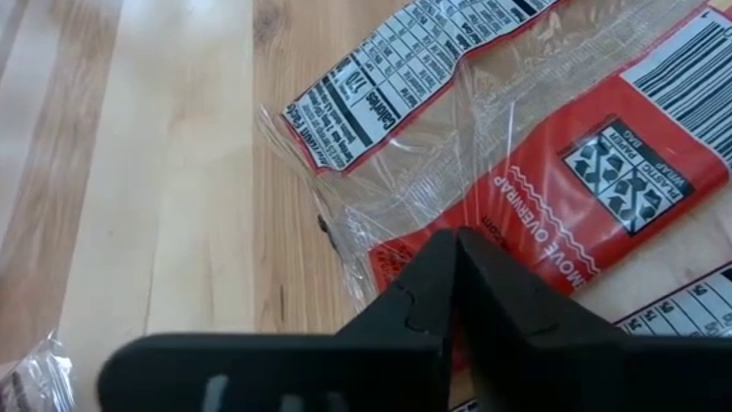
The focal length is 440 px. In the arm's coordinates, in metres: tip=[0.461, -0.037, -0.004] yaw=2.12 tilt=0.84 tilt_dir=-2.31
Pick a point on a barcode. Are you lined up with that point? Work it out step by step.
Barcode: at (728, 88)
Going straight down, the gripper lands at: (454, 249)
Offset right in the image: about 0.061 m
Offset up in the image: about 0.023 m
Image right, in the arm's axes = (cos(yaw), sin(yaw)) = (cos(2.12), sin(2.12)) = (-0.522, 0.853)
Image up, in the arm's axes = (-sin(yaw), cos(yaw)) = (-0.853, -0.522)
Move = offset right * image right + offset up * image up = 0.061 * (-0.522, 0.853) + 0.023 * (-0.853, -0.522) = (-0.051, 0.040) m
New position = tip + move = (0.461, -0.037) + (-0.051, 0.040) = (0.410, 0.003) m
Distance to move = sqrt((-0.051)^2 + 0.040^2) = 0.065 m
Lined up (within 0.02 m)? 0.065 >= 0.02, so no
